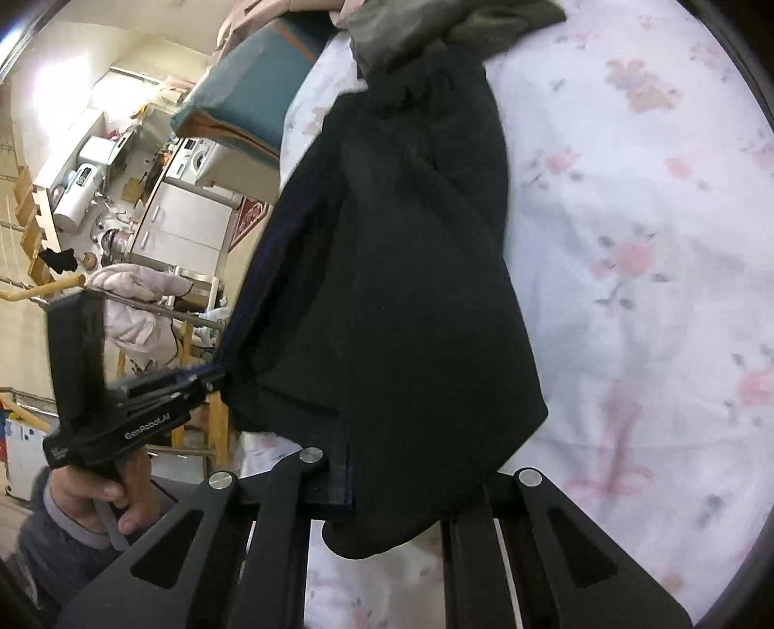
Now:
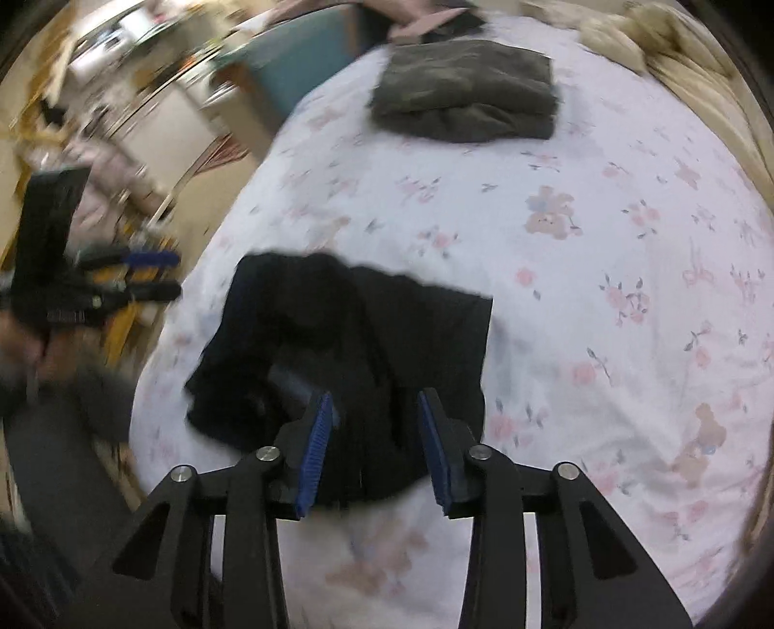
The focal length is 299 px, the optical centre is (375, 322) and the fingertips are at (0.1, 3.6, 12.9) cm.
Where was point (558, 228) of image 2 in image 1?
[660, 97]
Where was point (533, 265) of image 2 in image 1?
[673, 149]
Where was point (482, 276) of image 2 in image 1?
[639, 182]
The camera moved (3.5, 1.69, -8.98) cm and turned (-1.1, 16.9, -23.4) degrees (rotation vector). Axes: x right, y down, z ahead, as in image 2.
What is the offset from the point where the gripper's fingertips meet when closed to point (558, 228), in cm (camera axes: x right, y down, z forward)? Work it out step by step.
In image 1: (660, 97)
Lens distortion: too large to triangulate
Estimated depth ≈ 21.9 cm
Right of the camera ≈ 16.2 cm
Down from the camera ≈ -8.4 cm
From the fingertips = (right, down, depth) − fingertips = (16.2, -8.4, 21.9) − (0.1, 3.6, 12.9) = (16.1, -12.0, 9.0) cm
Would closing now pinch that exact spot? no
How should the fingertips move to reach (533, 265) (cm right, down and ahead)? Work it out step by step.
In image 1: (673, 149)
Lens distortion: too large to triangulate
Estimated depth ≈ 21.3 cm
Right of the camera ≈ 12.7 cm
Down from the camera ≈ -4.6 cm
From the fingertips = (right, down, depth) − fingertips = (12.7, -4.6, 21.3) − (0.1, 3.6, 12.9) = (12.6, -8.2, 8.4) cm
Would closing now pinch that exact spot? no
